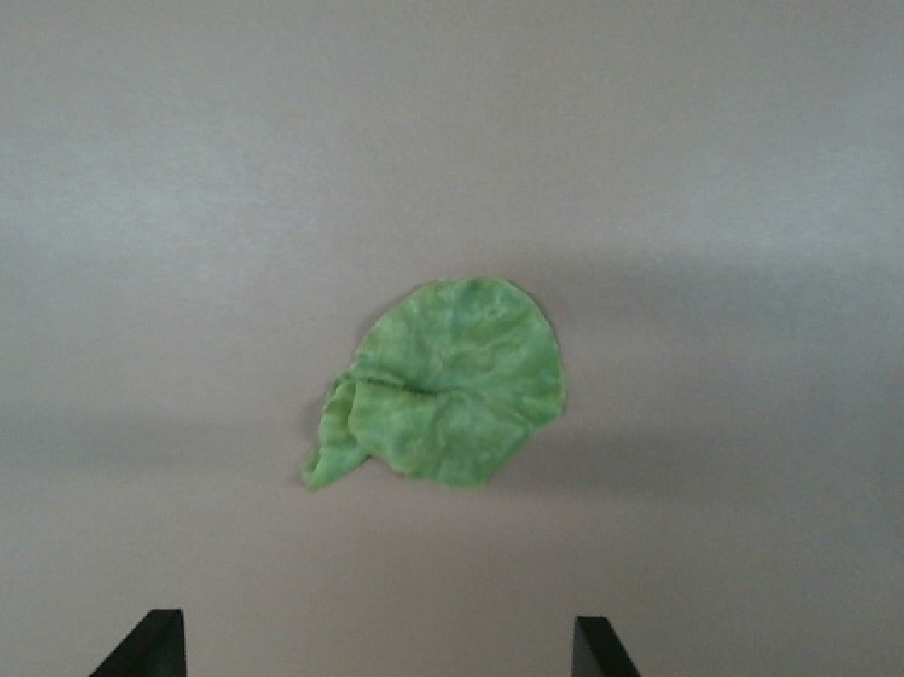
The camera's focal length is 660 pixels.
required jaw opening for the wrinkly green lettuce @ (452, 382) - 12.0 cm.
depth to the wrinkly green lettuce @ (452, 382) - 34.3 cm.
